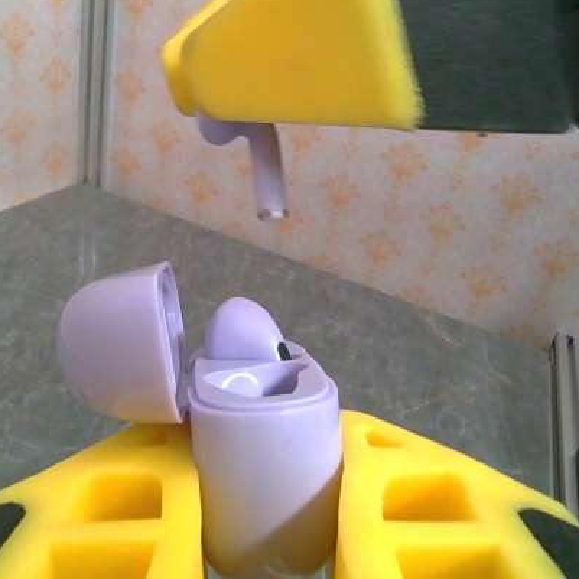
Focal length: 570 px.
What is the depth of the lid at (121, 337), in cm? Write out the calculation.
Real span ≈ 1.8 cm
Endpoints: (121, 275), (121, 418)
Span in pixels = 418 - 275 = 143 px
Depth = focal length · real span / span in pixels = 570 · 1.8 / 143 = 7.2 cm
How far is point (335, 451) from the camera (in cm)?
7.1
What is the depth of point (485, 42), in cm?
9.2
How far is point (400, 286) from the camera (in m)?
0.781
